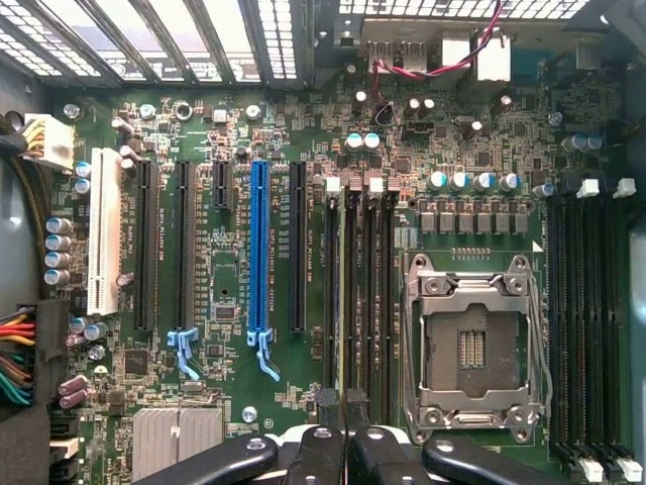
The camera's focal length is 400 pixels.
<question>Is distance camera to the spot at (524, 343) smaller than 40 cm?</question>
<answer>Yes.</answer>
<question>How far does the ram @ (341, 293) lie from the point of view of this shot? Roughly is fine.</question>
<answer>21 cm, roughly.</answer>
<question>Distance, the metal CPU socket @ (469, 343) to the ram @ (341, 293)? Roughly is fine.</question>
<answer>I get 8 cm.</answer>
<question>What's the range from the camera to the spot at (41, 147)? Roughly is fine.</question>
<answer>Maybe 19 cm.</answer>
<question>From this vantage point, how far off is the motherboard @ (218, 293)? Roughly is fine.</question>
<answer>Estimated at 22 cm.</answer>
